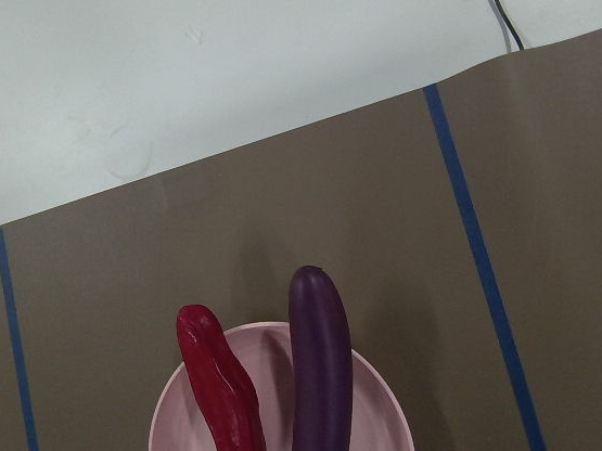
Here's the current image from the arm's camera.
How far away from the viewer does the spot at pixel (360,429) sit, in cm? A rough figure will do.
37
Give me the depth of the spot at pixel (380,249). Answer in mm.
385
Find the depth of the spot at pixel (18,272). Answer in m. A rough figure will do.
0.46
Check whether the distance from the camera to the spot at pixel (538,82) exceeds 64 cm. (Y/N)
N
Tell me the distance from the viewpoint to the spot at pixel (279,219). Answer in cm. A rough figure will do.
41
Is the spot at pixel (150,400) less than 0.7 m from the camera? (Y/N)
Y
